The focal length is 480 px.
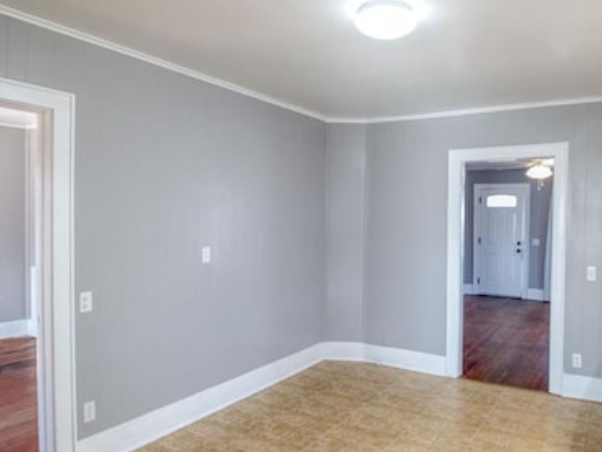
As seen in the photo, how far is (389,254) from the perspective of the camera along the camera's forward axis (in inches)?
190

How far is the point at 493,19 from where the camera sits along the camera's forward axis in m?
2.32

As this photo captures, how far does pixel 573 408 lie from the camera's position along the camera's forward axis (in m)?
3.56

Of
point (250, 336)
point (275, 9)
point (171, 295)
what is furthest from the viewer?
point (250, 336)

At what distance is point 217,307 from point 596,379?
3163 millimetres

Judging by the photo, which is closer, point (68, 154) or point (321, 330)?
point (68, 154)

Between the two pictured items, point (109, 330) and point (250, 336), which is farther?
point (250, 336)

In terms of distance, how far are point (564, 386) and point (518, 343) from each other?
1.82 m

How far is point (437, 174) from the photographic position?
4.51 meters

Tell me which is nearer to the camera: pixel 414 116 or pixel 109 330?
pixel 109 330

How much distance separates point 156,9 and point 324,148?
2741 mm

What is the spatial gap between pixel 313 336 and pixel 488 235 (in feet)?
17.8

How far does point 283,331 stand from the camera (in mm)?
4531

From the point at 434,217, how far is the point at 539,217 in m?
5.07

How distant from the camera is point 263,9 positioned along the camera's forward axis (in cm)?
240

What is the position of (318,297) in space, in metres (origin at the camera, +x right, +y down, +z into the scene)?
(0.21, 0.74, 4.99)

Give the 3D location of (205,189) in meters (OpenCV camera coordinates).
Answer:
(-0.69, -0.27, 3.73)

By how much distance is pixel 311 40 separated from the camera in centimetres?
279

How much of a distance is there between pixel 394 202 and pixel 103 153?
2.73 metres

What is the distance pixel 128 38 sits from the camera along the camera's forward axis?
2.98m

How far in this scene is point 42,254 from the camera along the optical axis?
2.87 metres

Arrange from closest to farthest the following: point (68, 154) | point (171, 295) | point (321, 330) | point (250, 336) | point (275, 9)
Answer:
point (275, 9), point (68, 154), point (171, 295), point (250, 336), point (321, 330)

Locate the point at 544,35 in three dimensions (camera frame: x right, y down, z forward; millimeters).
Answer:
(1343, -1044, 2483)
